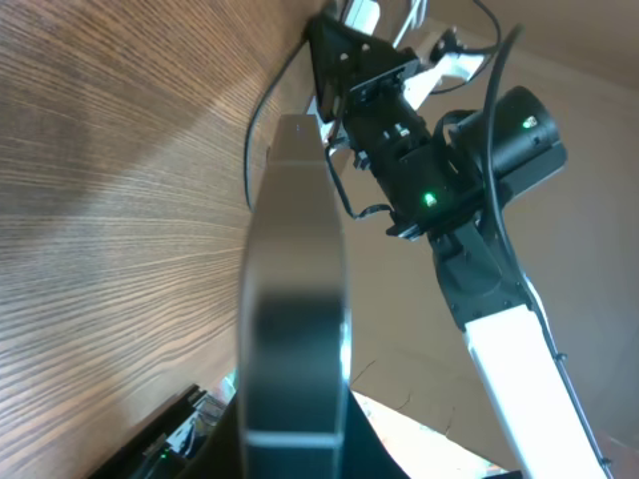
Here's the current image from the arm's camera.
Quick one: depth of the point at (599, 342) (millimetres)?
Somewhere near 847 mm.
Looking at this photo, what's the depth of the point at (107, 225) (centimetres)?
The camera is 24.0 cm from the point at (107, 225).
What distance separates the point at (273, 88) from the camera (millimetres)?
Its depth is about 379 mm.
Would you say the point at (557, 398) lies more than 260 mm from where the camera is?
Yes.
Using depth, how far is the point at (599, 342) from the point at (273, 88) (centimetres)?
Close to 80.9 cm.
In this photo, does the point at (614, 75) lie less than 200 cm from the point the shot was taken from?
Yes.
